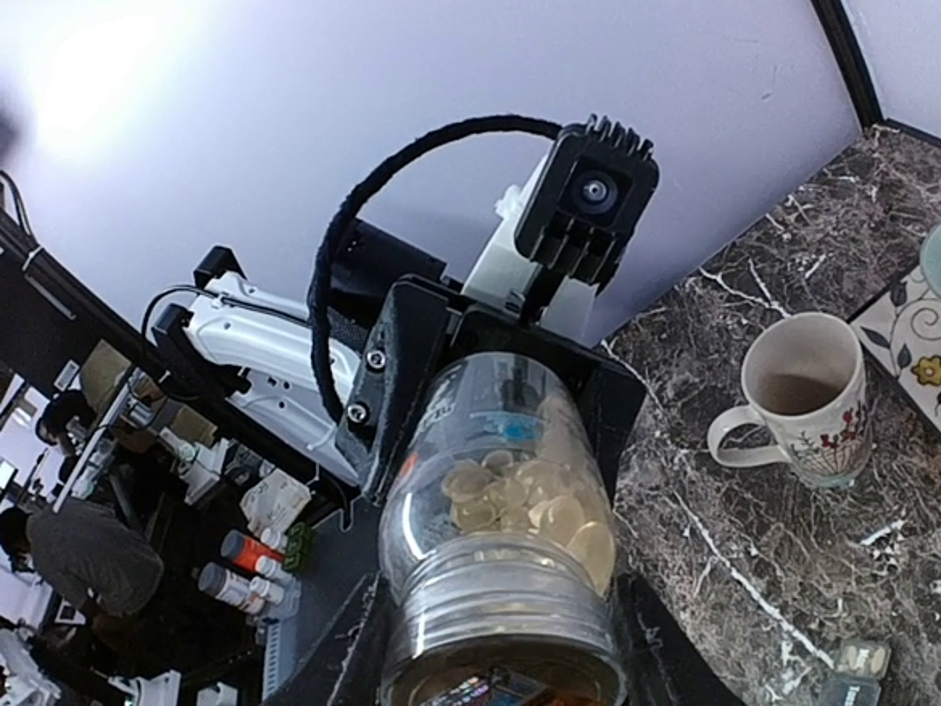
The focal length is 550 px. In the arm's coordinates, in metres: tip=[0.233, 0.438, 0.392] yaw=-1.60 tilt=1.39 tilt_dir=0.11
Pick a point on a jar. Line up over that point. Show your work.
Jar: pixel (495, 527)
Spot straight below the gripper: (502, 600)
Error right in the picture ≈ 0.009 m
Error up in the picture ≈ 0.007 m
Picture right, in the arm's axes = (cos(yaw), sin(yaw)) = (cos(-1.60), sin(-1.60)) = (-0.029, -1.000)
Picture up, in the arm's axes = (-sin(yaw), cos(yaw)) = (1.000, -0.029)
Move = error right × picture right + error up × picture up = 0.009 × (-0.029, -1.000) + 0.007 × (1.000, -0.029) = (0.007, -0.009) m
New position = tip + move = (0.233, 0.438) + (0.007, -0.009) = (0.240, 0.429) m
Distance to move = √(0.007² + (-0.009)²) = 0.011 m
Lined up already (within 0.02 m)? 0.011 < 0.02, so yes
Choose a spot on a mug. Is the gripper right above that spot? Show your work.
Mug: pixel (803, 376)
Spot straight below the gripper: (502, 600)
Error right in the picture ≈ 0.086 m
Error up in the picture ≈ 0.236 m
Picture right, in the arm's axes = (cos(yaw), sin(yaw)) = (cos(-1.60), sin(-1.60)) = (-0.029, -1.000)
Picture up, in the arm's axes = (-sin(yaw), cos(yaw)) = (1.000, -0.029)
Move = error right × picture right + error up × picture up = 0.086 × (-0.029, -1.000) + 0.236 × (1.000, -0.029) = (0.234, -0.093) m
New position = tip + move = (0.233, 0.438) + (0.234, -0.093) = (0.467, 0.345) m
Distance to move = √(0.234² + (-0.093)²) = 0.252 m
Lined up (within 0.02 m)? 0.252 ≥ 0.02, so no
